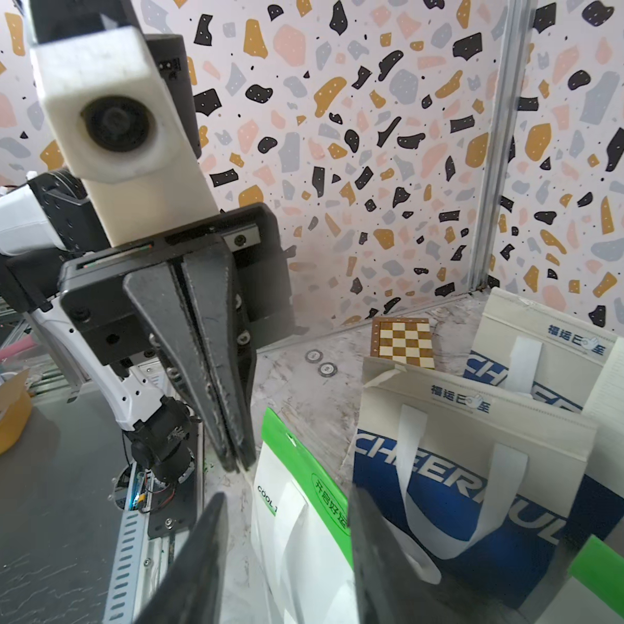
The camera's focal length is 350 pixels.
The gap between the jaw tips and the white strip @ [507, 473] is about 300 mm.
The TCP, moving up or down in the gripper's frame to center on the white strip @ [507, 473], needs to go 171 mm down.
